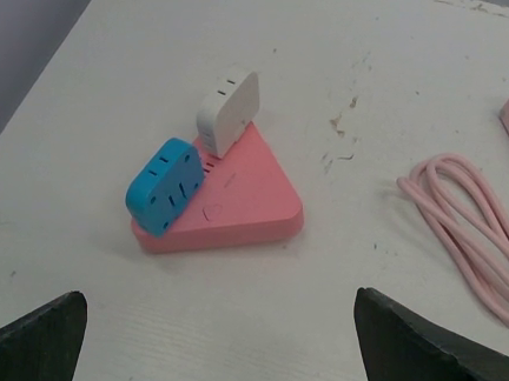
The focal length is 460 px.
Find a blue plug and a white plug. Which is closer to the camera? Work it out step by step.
Blue plug: at (162, 189), depth ≈ 31.3 cm
White plug: at (230, 107), depth ≈ 34.5 cm
Depths: 31.3 < 34.5
Answer: blue plug
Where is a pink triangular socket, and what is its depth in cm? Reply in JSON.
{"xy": [245, 204], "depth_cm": 35.4}
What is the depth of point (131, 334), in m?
0.35
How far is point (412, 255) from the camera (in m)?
0.39
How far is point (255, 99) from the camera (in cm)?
37.6
